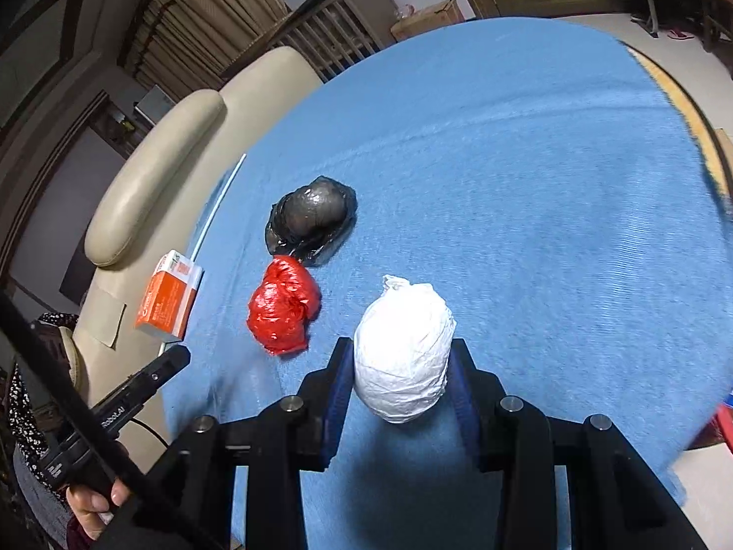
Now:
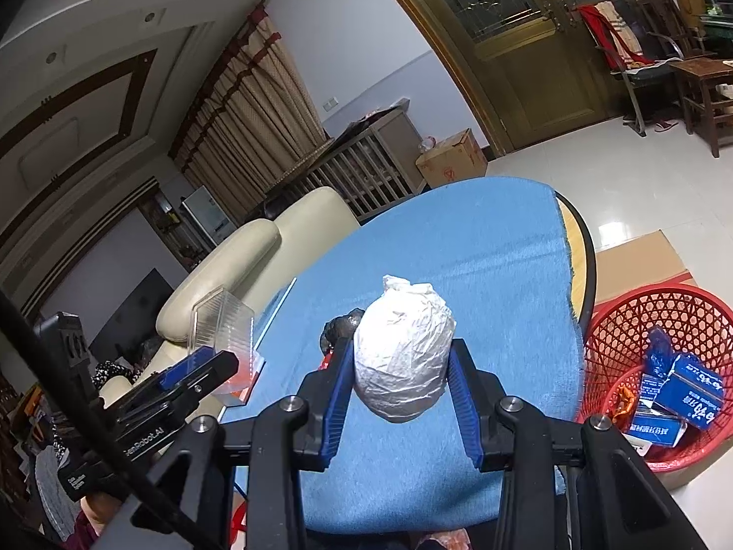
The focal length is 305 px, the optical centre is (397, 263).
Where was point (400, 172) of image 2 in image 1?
[373, 38]
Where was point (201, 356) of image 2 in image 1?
moved
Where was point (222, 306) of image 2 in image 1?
moved
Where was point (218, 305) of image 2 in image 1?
moved
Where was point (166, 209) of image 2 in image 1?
[120, 119]
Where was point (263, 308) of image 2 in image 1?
[205, 199]
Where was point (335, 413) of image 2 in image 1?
on the gripper
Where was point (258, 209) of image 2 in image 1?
hidden
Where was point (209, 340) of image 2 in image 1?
moved
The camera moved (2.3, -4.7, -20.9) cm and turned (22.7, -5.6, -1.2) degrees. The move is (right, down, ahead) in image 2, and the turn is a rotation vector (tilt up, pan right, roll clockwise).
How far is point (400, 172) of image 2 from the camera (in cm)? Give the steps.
Match in image 1: (373, 38)
Lens distortion: too large to triangulate
Depth ≈ 227.2 cm
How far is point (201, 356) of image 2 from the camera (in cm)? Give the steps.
Match in image 1: it moved, so can't triangulate
Depth ≈ 21.4 cm
